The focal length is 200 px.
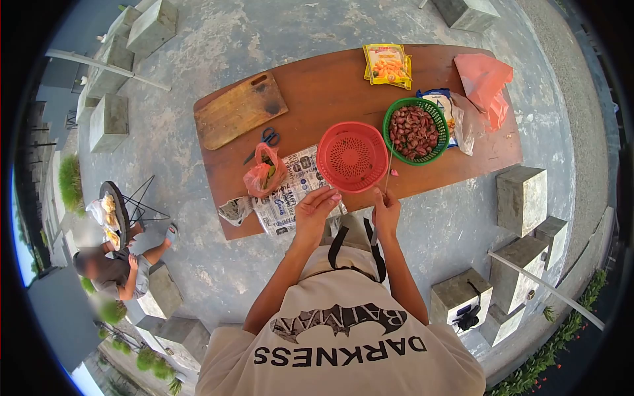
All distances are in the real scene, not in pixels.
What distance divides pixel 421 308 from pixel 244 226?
666mm

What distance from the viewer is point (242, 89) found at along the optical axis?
0.643m

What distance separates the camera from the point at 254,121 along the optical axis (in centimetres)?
66.7

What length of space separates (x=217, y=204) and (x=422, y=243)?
1.535 metres

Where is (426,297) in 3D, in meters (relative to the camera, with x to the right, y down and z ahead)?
(1.066, 1.062, 1.712)

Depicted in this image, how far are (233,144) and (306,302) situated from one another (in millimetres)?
621

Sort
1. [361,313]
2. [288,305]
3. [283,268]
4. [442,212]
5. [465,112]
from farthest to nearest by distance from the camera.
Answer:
1. [442,212]
2. [465,112]
3. [283,268]
4. [288,305]
5. [361,313]

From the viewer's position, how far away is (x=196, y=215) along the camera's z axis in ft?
5.052

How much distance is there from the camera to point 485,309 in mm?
1253

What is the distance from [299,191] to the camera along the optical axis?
68.3 centimetres

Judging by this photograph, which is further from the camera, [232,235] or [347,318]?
[232,235]

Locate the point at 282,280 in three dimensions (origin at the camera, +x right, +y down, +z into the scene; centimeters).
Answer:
(-8.9, 18.9, 41.5)

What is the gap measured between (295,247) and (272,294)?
122mm

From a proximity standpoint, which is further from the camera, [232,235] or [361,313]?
[232,235]

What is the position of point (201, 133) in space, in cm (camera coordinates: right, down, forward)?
(-48.8, -24.7, 67.7)

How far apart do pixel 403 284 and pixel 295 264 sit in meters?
0.253

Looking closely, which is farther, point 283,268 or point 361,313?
point 283,268

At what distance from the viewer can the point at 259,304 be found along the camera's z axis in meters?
0.391

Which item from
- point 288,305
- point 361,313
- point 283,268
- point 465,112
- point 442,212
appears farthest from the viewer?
point 442,212

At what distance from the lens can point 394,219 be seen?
18.26 inches

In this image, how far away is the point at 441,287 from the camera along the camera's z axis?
4.993ft

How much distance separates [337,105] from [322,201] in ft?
1.338

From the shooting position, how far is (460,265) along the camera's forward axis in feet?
5.117
